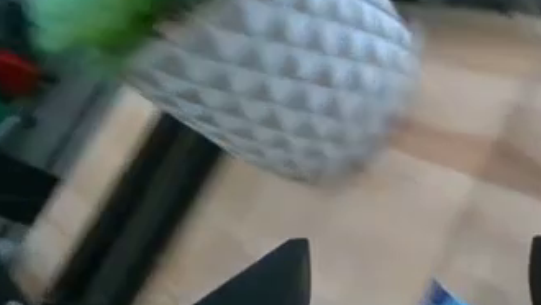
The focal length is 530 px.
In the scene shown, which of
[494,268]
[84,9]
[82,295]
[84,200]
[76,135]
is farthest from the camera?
[76,135]

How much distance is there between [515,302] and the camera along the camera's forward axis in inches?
8.48

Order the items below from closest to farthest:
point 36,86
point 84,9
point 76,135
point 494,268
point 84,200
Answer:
point 494,268
point 84,9
point 84,200
point 76,135
point 36,86

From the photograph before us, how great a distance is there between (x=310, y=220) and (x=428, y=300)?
9.9 centimetres

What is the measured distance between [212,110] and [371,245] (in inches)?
4.23

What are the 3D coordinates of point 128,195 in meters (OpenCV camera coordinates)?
(-0.106, 0.034, 0.434)

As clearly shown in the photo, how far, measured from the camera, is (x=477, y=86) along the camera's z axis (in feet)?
0.918

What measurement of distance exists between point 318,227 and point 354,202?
2.7cm

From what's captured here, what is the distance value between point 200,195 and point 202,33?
188 millimetres

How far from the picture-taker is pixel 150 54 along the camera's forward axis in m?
0.246

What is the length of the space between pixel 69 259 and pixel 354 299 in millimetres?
249

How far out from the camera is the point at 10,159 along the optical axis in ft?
2.570

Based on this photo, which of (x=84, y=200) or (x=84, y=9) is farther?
(x=84, y=200)

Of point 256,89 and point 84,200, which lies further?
point 84,200

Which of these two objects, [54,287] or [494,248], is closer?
[494,248]

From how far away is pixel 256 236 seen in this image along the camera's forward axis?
344 millimetres

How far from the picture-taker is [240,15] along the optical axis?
23.1 cm

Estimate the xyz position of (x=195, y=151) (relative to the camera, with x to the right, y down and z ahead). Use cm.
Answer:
(-5.3, 0.0, 41.1)

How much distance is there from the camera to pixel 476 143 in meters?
0.265

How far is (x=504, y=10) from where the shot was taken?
0.948 feet

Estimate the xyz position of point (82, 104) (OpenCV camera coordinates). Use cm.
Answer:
(-82.6, -21.5, 259.0)

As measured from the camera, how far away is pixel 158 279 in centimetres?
39.4

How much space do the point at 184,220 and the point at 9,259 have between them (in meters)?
0.185
